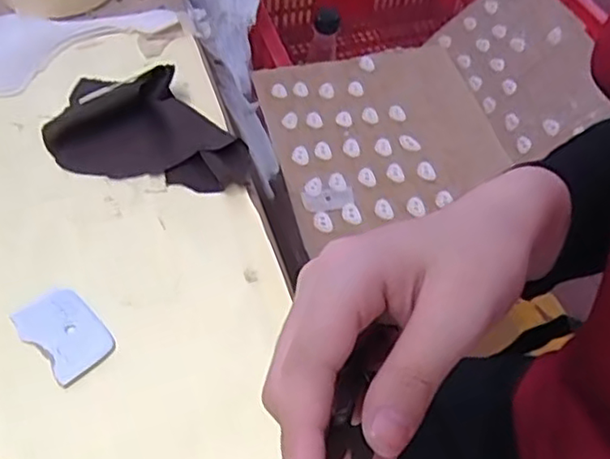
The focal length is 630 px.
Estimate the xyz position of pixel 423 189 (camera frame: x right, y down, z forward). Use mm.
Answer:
(118, -39, 680)

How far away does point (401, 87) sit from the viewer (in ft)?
2.582

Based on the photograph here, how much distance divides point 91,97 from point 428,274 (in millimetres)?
287

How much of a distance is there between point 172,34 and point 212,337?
0.256 meters

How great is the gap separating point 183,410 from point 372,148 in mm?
470

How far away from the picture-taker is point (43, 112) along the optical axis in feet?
1.365

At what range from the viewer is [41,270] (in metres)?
0.338

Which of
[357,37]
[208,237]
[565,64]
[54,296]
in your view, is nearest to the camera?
[54,296]

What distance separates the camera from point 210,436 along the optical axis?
292 millimetres

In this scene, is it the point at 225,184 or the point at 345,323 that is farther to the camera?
the point at 225,184

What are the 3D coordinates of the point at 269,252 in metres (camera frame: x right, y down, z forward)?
(-0.020, 0.013, 0.354)

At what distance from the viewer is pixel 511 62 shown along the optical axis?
3.107 feet

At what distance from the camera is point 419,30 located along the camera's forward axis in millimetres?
1161

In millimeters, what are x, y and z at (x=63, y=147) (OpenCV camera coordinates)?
(-153, -52, 392)

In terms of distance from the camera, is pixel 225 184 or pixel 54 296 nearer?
pixel 54 296

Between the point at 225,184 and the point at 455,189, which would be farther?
the point at 455,189

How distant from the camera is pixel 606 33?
1.332 feet

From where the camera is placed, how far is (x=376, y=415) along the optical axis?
0.656 ft

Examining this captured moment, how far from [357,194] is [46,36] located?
0.335 metres

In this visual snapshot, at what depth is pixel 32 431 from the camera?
0.927 feet

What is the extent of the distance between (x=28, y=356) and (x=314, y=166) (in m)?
0.433

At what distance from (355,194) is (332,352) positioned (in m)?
0.472

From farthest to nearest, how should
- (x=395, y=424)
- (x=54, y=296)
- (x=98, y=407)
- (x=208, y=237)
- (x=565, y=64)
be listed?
(x=565, y=64), (x=208, y=237), (x=54, y=296), (x=98, y=407), (x=395, y=424)
